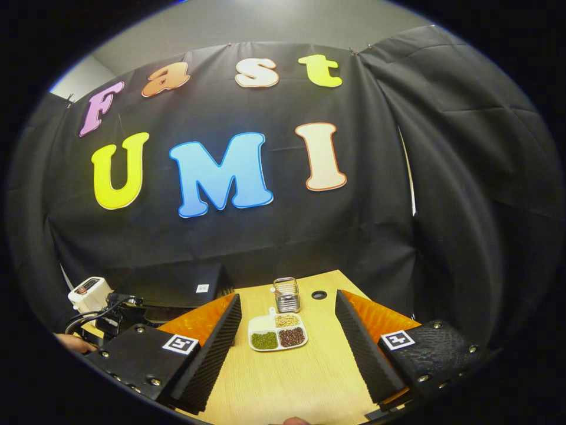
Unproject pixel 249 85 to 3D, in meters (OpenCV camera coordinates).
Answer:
(-0.135, -0.586, 0.592)

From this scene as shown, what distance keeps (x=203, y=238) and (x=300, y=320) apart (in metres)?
0.46

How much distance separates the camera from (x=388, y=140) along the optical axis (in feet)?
2.17

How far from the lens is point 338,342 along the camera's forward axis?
35.5 cm

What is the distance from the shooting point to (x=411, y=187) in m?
0.68

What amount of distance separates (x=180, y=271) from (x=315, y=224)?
512 millimetres

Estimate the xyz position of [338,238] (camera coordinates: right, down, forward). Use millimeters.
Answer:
(227, 118, 738)

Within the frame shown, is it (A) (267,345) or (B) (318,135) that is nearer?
(A) (267,345)

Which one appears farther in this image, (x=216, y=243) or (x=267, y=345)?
(x=216, y=243)

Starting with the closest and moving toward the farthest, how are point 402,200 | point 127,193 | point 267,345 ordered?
1. point 267,345
2. point 127,193
3. point 402,200

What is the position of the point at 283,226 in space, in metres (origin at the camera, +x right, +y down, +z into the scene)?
(0.003, 0.058, 0.689)

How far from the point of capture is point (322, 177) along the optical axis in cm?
68.5

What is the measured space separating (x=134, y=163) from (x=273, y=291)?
2.436ft

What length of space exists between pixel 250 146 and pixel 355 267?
2.323ft

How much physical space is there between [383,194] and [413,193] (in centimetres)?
15.2

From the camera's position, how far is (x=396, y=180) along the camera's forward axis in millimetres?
679

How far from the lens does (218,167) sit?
61.4 cm

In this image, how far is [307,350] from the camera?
1.132 feet

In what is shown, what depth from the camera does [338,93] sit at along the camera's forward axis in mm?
652

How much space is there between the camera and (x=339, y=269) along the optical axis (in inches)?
30.12

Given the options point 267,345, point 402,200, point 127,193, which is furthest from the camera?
point 402,200

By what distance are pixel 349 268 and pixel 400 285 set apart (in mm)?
290
